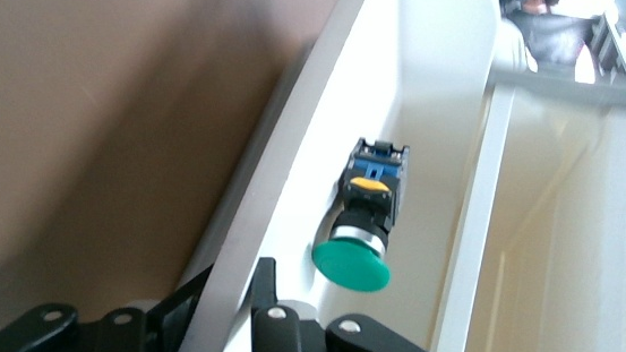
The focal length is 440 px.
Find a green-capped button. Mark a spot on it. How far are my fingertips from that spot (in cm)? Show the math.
Where the fingertips would meet: at (239, 280), depth ≈ 16.4 cm
Green-capped button: at (345, 262), depth ≈ 21.9 cm
Forward = object depth - fingertip depth = 21.9 - 16.4 = 5.5 cm
Right of the fingertips ≈ 5.0 cm
Down from the fingertips ≈ 1.2 cm
Distance = √(forward² + right² + down²) = √(5.5² + 5.0² + 1.2²) = 7.5 cm
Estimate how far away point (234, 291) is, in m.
0.130
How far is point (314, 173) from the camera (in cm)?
21.9
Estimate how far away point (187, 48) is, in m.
0.223
